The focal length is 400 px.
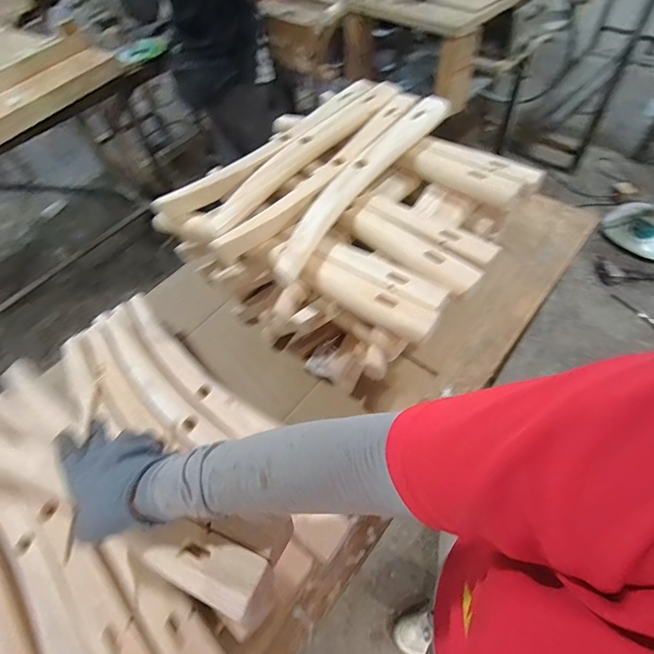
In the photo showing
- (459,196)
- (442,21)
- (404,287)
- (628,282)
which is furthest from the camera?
(628,282)

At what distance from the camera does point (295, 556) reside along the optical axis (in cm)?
40.7

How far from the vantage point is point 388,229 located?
567 mm

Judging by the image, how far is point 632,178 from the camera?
2.022 metres

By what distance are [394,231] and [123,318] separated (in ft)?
1.442

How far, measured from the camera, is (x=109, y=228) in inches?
83.68

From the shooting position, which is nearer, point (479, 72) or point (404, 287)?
point (404, 287)

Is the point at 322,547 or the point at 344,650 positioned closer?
the point at 322,547

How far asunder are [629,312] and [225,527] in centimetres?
180.8

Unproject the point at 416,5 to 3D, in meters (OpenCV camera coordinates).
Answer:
(0.212, -0.759, 0.938)

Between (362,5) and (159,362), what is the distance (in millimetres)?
968

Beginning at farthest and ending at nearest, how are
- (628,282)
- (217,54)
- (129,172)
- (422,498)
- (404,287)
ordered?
1. (129,172)
2. (628,282)
3. (217,54)
4. (404,287)
5. (422,498)

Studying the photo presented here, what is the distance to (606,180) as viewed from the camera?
206.0 cm

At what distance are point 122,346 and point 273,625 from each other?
1.376ft

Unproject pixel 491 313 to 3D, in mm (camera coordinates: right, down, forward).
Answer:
(292, -25, 707)

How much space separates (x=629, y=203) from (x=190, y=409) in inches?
88.77

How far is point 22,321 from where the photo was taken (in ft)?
6.171

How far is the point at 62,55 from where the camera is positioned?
129.1cm

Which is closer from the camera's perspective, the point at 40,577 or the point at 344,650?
the point at 40,577

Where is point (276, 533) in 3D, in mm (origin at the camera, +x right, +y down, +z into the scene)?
(-44, 180, 347)

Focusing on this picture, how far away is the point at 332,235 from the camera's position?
0.595 m

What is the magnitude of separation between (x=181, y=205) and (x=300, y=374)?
0.328 m

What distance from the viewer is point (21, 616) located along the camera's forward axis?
1.391 ft
